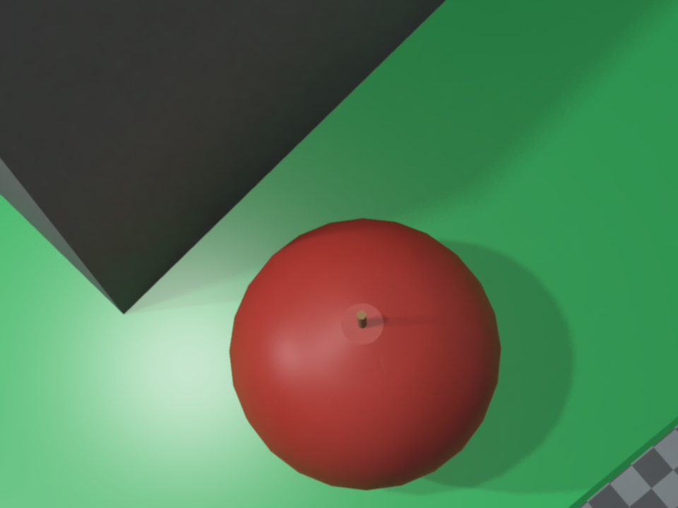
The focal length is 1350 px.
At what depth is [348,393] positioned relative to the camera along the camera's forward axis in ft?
1.201

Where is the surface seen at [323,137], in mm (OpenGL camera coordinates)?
(-5, 40, -463)

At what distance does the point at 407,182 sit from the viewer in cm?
45.7

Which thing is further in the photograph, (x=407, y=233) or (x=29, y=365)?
(x=29, y=365)

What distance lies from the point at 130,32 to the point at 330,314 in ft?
0.328

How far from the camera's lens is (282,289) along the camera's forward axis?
1.242 ft

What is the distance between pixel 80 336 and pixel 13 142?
15.0cm

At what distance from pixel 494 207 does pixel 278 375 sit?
0.117 metres

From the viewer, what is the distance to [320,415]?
0.369 meters

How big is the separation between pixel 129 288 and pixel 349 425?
0.103m

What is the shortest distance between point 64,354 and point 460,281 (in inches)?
5.55

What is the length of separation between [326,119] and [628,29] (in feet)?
0.360

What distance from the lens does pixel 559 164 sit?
1.500 ft

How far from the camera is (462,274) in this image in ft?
1.270

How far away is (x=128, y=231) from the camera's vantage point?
0.399 metres

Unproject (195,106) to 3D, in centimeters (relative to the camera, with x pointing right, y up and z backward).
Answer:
(-3.9, 4.1, -37.2)

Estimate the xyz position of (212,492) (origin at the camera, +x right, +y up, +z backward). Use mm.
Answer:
(-40, -76, -430)

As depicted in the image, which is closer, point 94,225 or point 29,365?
point 94,225

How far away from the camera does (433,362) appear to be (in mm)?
369

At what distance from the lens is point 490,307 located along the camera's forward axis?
0.395 m
